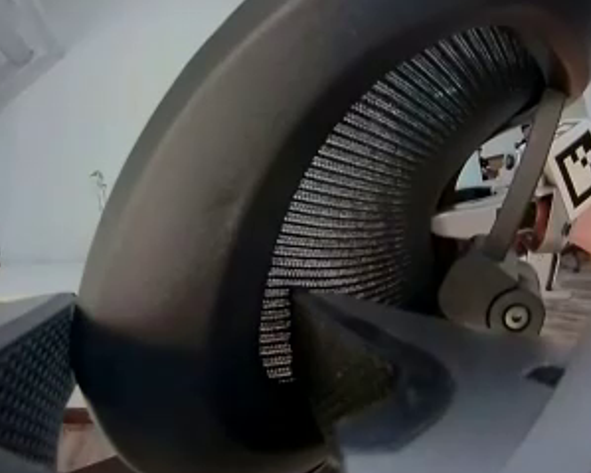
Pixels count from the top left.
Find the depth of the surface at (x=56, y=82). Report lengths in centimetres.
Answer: 104.8 cm
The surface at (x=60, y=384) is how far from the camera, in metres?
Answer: 0.083 m
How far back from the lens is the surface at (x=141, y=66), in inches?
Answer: 49.0 in
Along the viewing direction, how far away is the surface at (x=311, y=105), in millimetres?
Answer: 84 mm
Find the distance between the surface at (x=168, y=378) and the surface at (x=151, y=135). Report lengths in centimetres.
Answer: 7.9 cm
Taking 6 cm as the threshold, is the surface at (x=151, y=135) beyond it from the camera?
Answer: yes
